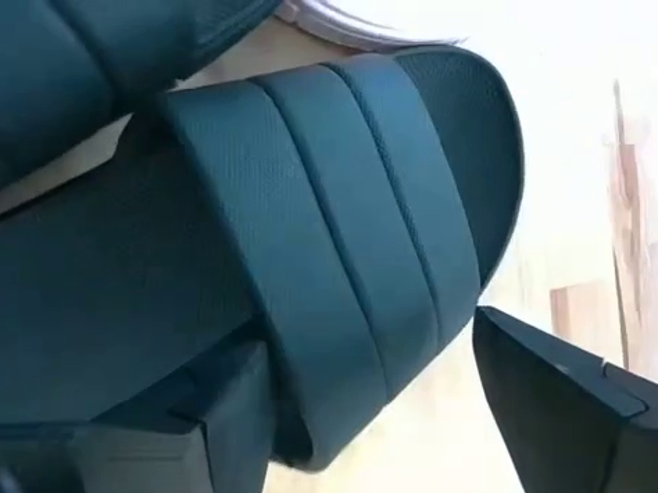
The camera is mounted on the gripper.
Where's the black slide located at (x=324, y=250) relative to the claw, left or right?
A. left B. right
A
